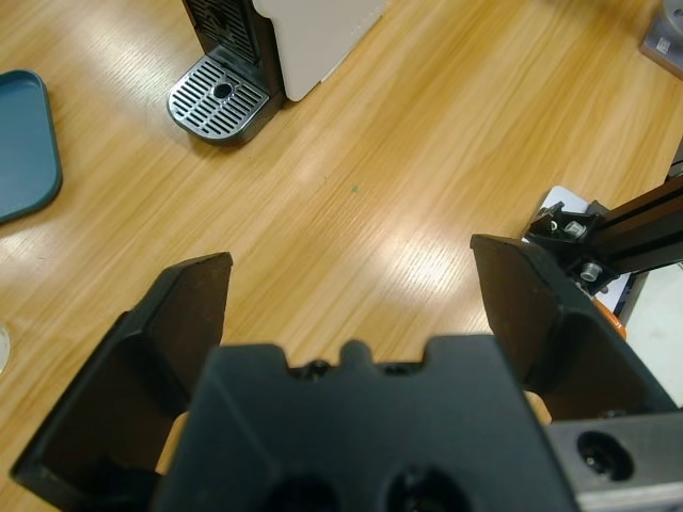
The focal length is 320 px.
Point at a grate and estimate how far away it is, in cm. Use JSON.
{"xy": [211, 101], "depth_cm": 30.7}
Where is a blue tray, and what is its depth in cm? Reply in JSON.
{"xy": [29, 157], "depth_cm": 30.9}
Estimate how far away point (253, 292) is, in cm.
29.8
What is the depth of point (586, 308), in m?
0.072
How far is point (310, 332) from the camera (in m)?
0.294
